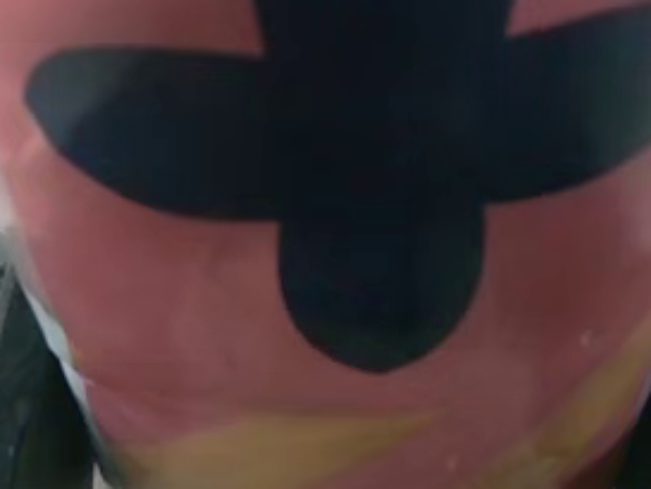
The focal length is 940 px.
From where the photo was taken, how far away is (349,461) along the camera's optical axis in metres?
0.062

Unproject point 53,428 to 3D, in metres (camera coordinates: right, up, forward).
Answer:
(-0.020, -0.014, 0.068)

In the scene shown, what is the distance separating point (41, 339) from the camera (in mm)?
68

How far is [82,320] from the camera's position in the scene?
2.32 inches

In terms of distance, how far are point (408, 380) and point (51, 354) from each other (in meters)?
0.027

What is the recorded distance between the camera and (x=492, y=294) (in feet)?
0.183

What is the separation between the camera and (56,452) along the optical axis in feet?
0.227

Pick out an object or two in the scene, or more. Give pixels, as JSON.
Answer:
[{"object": "tube", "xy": [377, 60]}]

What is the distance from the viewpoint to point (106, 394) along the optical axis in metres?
0.064

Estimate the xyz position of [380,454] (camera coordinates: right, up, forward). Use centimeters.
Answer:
(0.3, -1.4, 6.2)

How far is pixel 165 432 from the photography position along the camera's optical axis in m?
0.064

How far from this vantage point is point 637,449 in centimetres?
7.9
